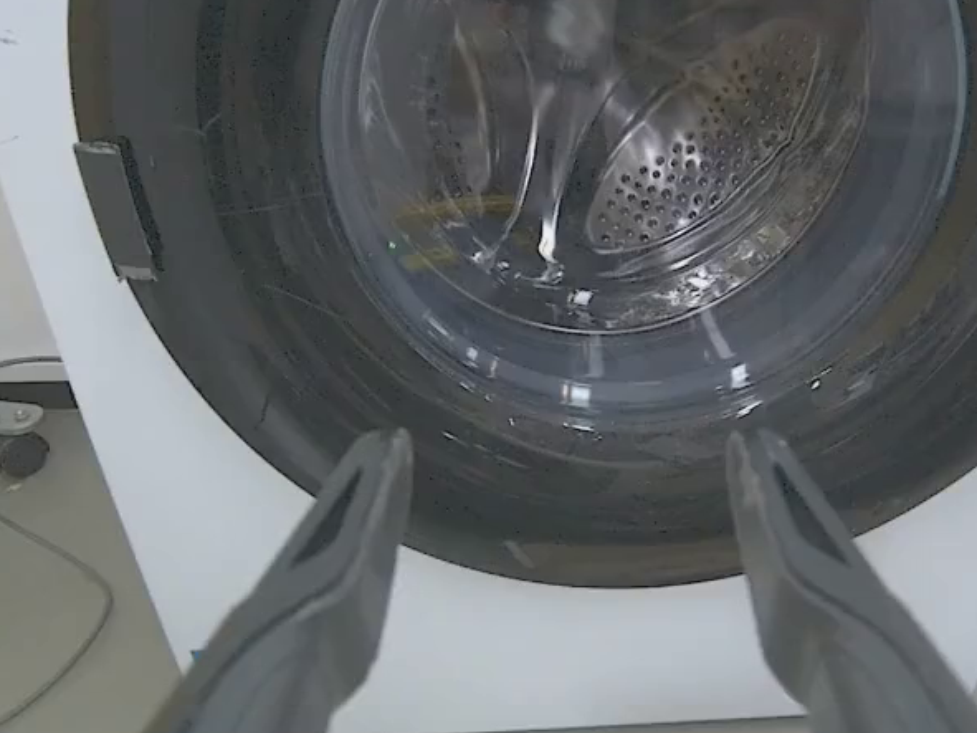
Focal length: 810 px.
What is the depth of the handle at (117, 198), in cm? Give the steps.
Physical span ≈ 6.3 cm
Edge pixels: (98, 138), (144, 282)
Span in the image = sqrt((144 - 98)^2 + (282 - 138)^2) = 151 px
Distance = focal length * physical span / span in the image = 810 * 6.3 / 151 = 33.8 cm
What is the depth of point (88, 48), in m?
0.325
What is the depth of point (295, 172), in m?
0.386
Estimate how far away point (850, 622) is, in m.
0.069
